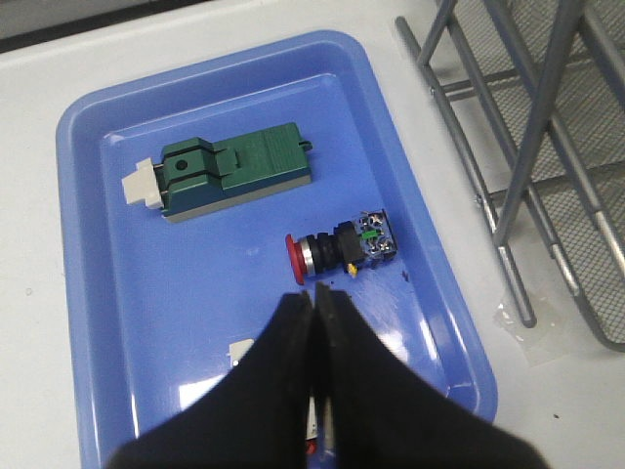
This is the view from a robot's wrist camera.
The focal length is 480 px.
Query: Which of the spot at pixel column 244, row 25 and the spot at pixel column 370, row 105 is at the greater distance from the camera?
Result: spot at pixel column 244, row 25
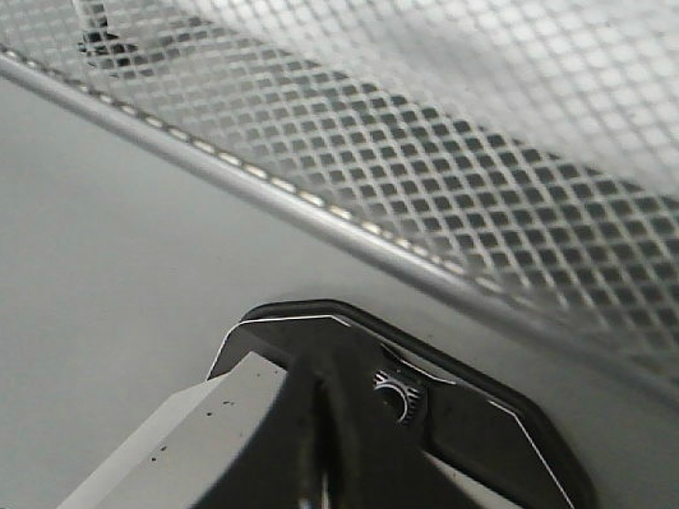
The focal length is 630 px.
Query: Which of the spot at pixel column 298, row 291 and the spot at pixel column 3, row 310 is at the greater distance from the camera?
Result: spot at pixel column 3, row 310
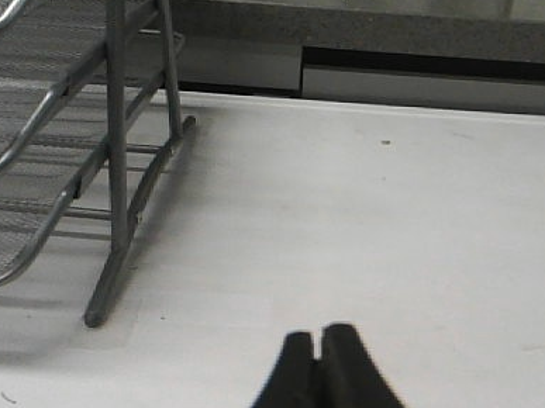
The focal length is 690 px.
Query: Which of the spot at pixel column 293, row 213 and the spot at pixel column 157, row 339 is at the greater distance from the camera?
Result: spot at pixel column 293, row 213
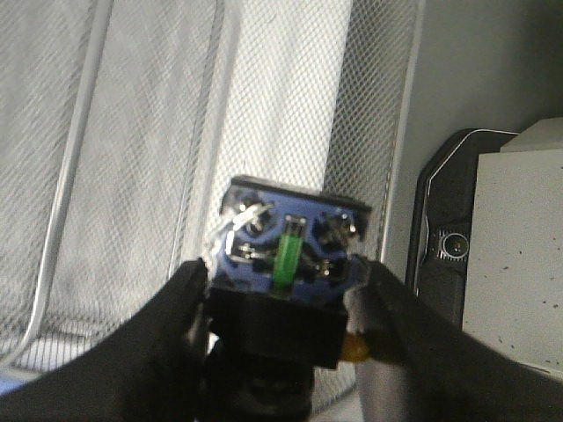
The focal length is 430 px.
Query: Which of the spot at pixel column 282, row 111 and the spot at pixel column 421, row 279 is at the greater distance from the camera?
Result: spot at pixel column 421, row 279
